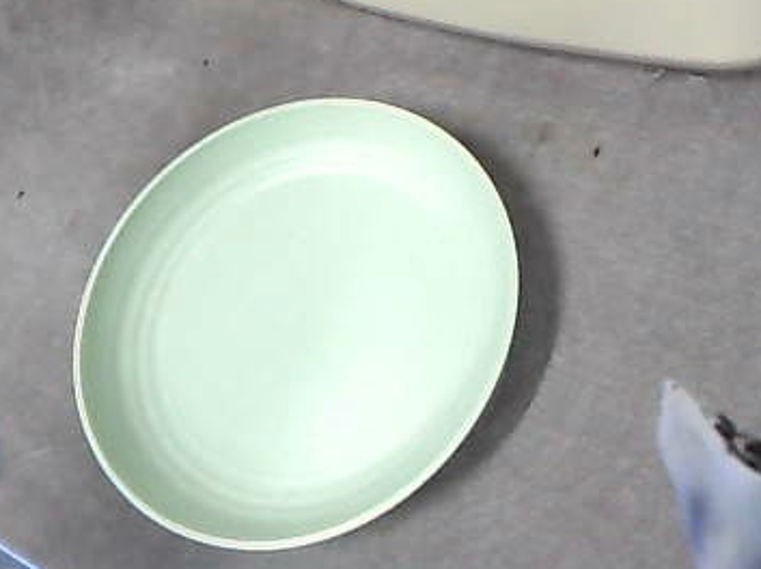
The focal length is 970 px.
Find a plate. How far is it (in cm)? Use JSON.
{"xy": [296, 320], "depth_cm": 41.6}
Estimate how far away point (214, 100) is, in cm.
50.0
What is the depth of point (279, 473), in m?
0.389
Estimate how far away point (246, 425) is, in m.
0.404
